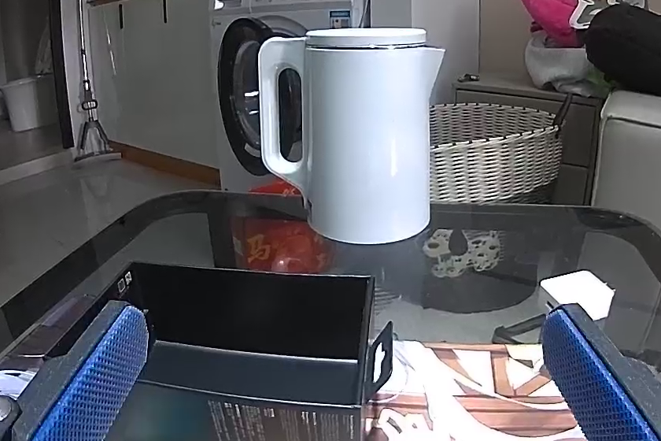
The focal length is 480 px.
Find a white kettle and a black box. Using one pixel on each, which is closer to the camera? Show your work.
White kettle: pixel (360, 172), depth ≈ 50.1 cm
Black box: pixel (259, 378), depth ≈ 30.8 cm
Comparison: 30.8 < 50.1
Answer: black box
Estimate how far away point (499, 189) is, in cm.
99.7
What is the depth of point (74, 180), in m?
2.06
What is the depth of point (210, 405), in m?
0.20
